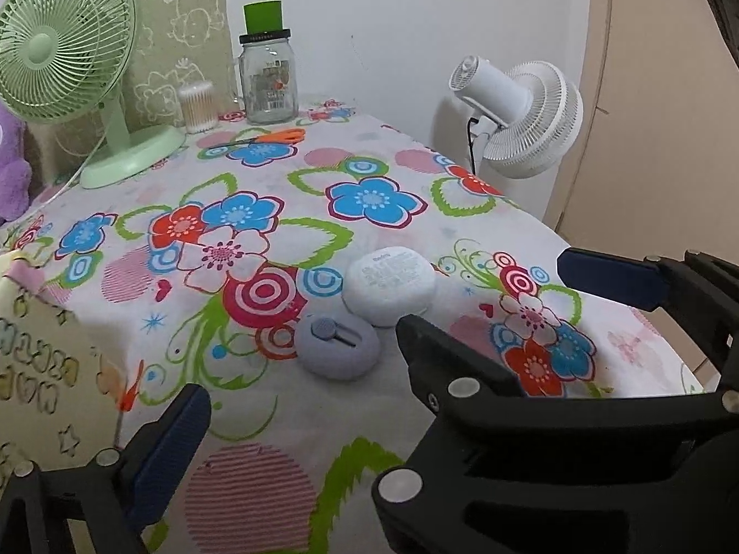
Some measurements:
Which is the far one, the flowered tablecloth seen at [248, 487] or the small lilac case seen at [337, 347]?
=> the small lilac case
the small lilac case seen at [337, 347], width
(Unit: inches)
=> about 1.6 in
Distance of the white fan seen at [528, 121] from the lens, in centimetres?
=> about 52.1 cm
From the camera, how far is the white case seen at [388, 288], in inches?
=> about 6.9 in
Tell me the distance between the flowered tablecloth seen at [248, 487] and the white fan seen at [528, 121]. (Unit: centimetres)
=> about 70.6 cm
